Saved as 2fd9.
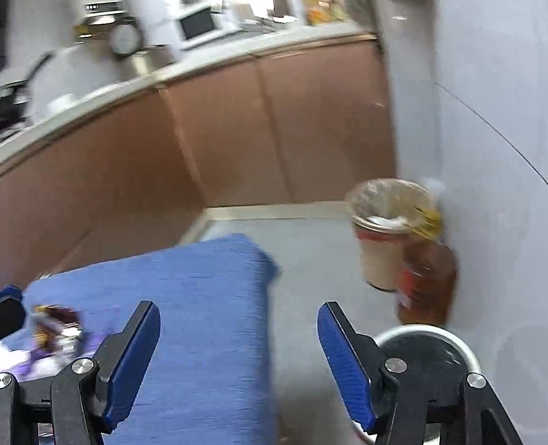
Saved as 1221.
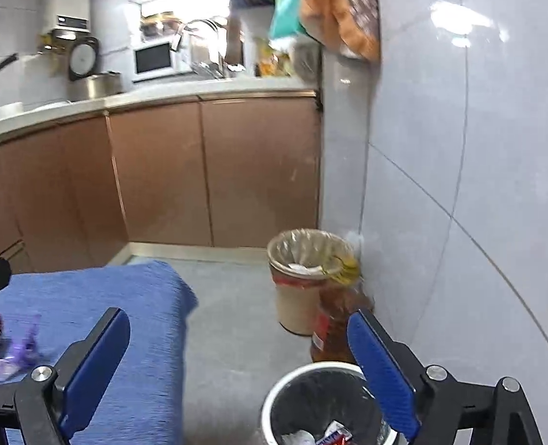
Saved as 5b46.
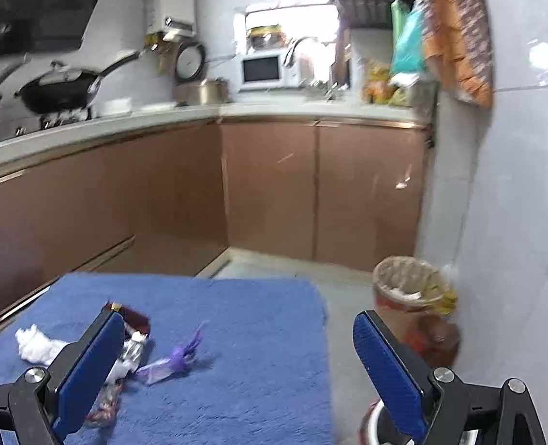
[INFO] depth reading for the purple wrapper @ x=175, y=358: 36 centimetres
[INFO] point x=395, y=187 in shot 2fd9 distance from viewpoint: 93 centimetres
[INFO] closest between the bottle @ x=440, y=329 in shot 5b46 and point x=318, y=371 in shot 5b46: point x=318, y=371 in shot 5b46
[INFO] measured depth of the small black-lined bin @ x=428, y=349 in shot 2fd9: 50 centimetres
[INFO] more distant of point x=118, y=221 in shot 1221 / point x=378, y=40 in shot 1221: point x=118, y=221 in shot 1221
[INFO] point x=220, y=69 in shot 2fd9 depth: 105 centimetres
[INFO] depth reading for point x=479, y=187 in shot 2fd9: 50 centimetres
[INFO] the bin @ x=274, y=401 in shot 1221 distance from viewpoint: 47 centimetres
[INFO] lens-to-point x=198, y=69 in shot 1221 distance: 144 centimetres
